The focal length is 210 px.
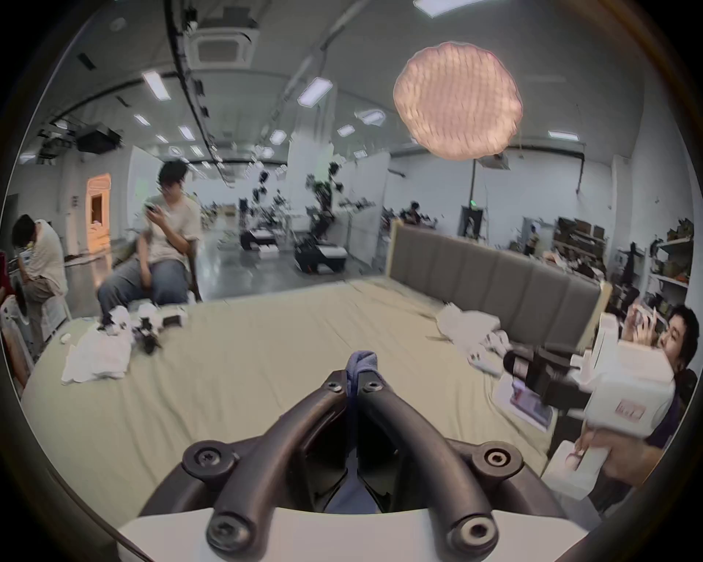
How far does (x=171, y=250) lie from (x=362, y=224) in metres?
2.748

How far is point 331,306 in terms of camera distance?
903mm

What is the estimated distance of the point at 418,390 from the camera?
484 millimetres

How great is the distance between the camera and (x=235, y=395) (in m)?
0.397

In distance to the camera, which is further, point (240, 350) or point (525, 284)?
point (525, 284)

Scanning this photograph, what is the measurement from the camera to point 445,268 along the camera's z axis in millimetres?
970

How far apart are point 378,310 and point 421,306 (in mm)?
228

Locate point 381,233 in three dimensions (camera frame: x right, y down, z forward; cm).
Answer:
(42.0, -68.9, 291.1)

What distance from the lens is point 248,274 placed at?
99.88 inches

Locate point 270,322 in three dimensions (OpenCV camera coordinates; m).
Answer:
(-0.304, 0.153, 0.726)

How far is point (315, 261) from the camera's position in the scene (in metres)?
2.654

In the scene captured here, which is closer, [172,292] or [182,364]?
[182,364]

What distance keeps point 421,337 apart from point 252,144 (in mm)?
7854

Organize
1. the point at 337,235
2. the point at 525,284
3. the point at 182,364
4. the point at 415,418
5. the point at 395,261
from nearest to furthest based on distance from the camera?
the point at 415,418 < the point at 182,364 < the point at 525,284 < the point at 395,261 < the point at 337,235

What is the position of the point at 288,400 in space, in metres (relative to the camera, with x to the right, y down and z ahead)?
(-0.148, 0.277, 0.417)

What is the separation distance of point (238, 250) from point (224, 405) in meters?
3.906

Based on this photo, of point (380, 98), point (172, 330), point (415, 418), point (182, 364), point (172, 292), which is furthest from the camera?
point (380, 98)

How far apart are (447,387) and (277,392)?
453 mm

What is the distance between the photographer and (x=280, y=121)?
515.3cm

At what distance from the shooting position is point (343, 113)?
558.3 centimetres

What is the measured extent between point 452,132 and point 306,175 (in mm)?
5193

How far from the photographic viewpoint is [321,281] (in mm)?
2559

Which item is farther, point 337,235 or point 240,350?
point 337,235
